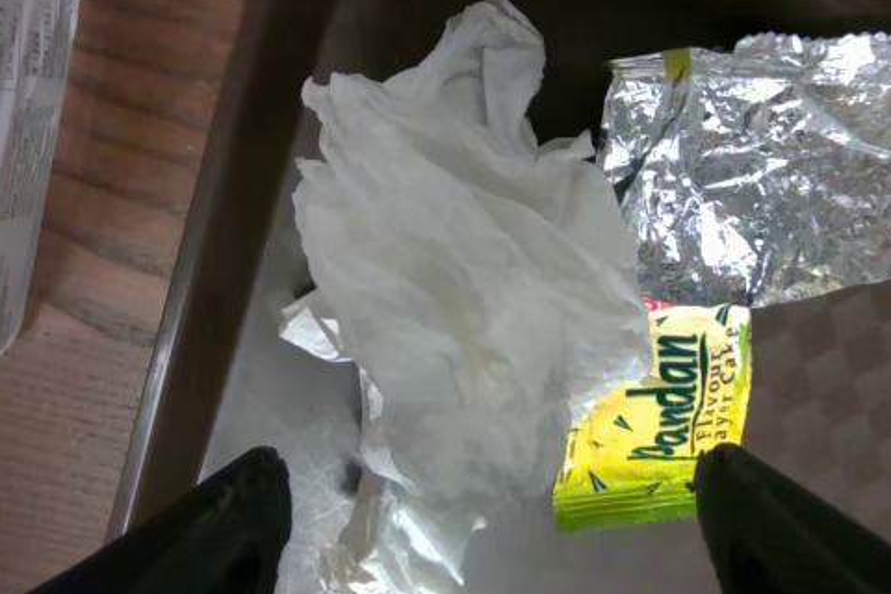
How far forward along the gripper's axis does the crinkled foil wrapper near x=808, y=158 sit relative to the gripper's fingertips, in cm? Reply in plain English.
The crinkled foil wrapper near x=808, y=158: 6.4 cm.
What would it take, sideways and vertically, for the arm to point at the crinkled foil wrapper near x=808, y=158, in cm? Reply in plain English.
Approximately 7.4 cm to the right and 3.3 cm up.
